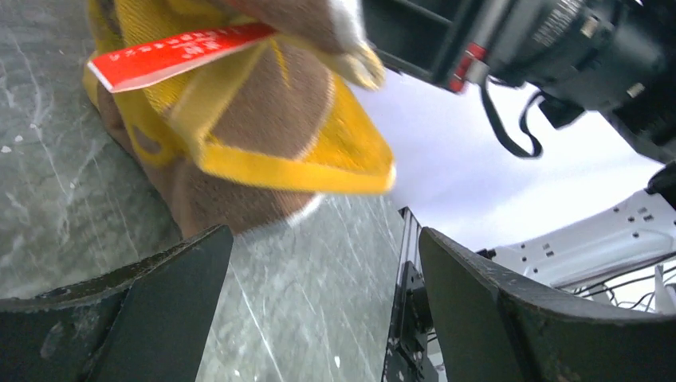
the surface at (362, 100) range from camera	28.1 in
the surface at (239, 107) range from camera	5.6 in
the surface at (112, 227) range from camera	8.6 in
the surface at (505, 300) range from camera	3.0 in
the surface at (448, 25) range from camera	5.5 in
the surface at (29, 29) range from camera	9.3 in
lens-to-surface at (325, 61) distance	4.0 in
